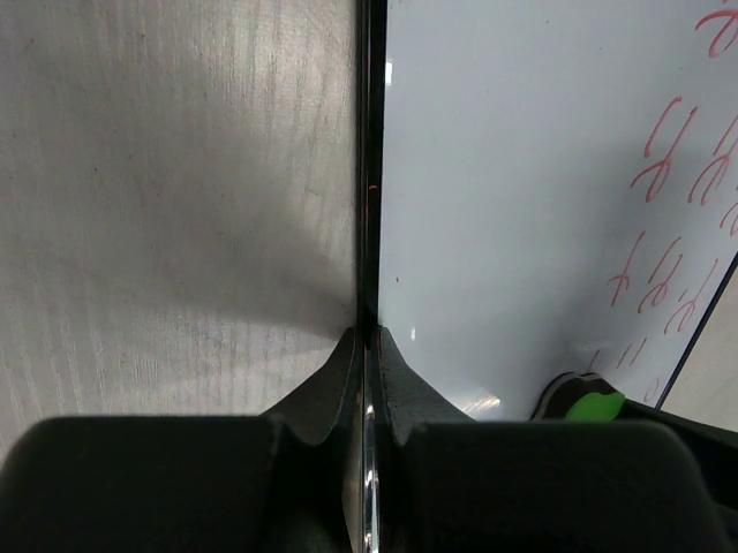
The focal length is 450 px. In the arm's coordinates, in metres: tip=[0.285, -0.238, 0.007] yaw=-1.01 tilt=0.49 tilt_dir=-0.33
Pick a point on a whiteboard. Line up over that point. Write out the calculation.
Whiteboard: pixel (559, 179)
Where the gripper would land: (365, 333)
Offset right in the picture ≈ 0.069 m
Offset up in the picture ≈ 0.044 m
Picture right, in the arm's axes = (cos(yaw), sin(yaw)) = (cos(-1.01), sin(-1.01)) = (0.532, -0.847)
Picture up, in the arm's axes = (-sin(yaw), cos(yaw)) = (0.847, 0.532)
Move = offset right × picture right + offset up × picture up = 0.069 × (0.532, -0.847) + 0.044 × (0.847, 0.532) = (0.074, -0.035) m
Goal = tip + move = (0.285, -0.238) + (0.074, -0.035) = (0.359, -0.273) m
Length of the move = √(0.074² + (-0.035)²) = 0.082 m
Lined up before the move (within 0.02 m)? 0.082 ≥ 0.02, so no
